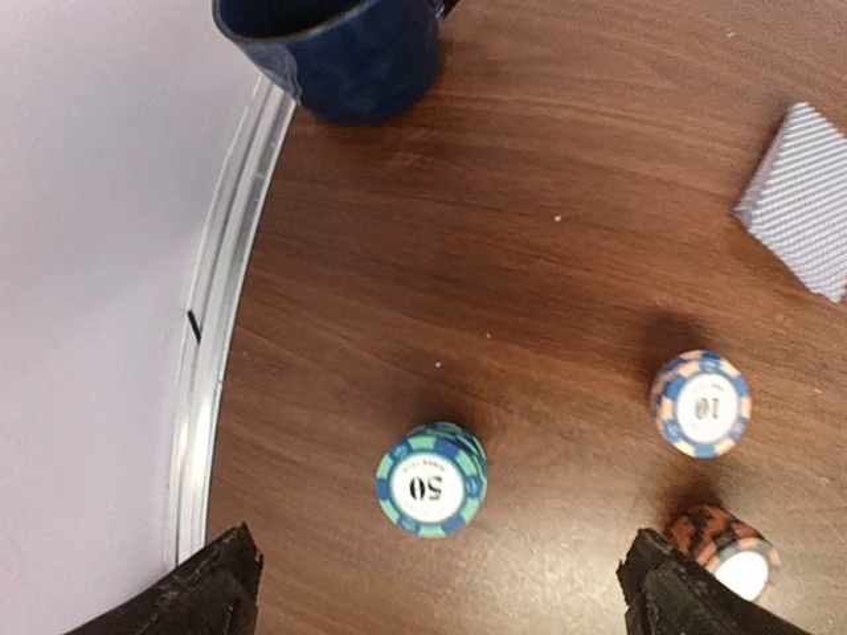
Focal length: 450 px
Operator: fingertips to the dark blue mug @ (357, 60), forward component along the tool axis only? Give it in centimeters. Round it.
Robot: 12 centimeters
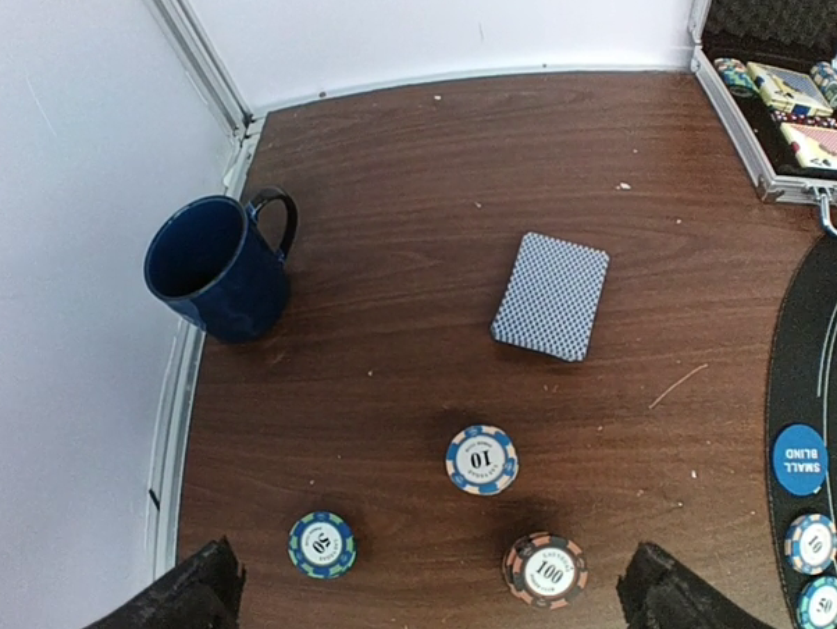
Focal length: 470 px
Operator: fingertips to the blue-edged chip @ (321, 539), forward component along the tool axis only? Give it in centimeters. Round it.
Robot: 12 centimeters
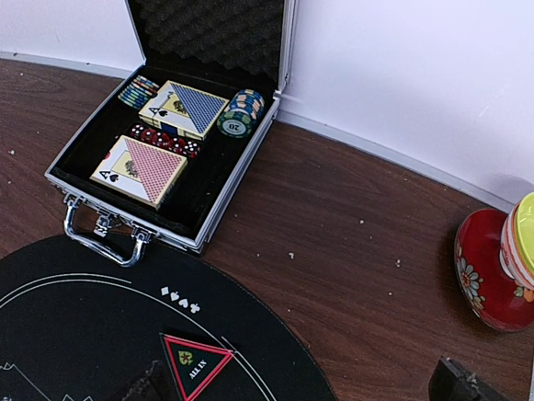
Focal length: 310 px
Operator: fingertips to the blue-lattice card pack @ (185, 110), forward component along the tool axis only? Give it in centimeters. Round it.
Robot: 29 centimeters
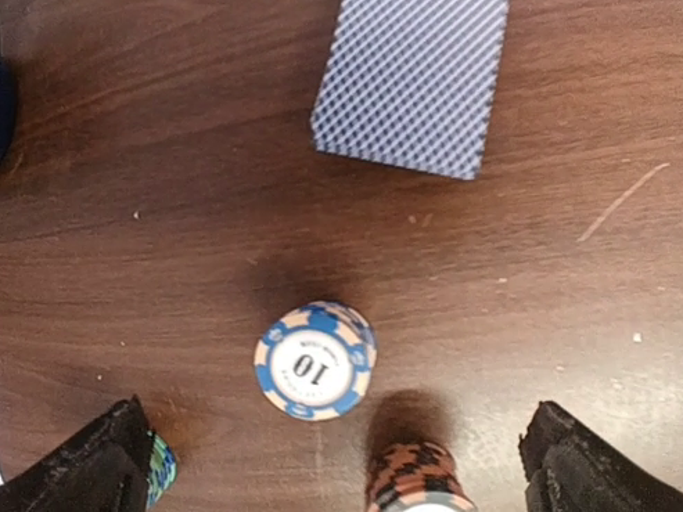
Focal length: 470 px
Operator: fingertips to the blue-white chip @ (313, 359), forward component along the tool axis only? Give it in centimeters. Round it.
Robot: 5 centimeters
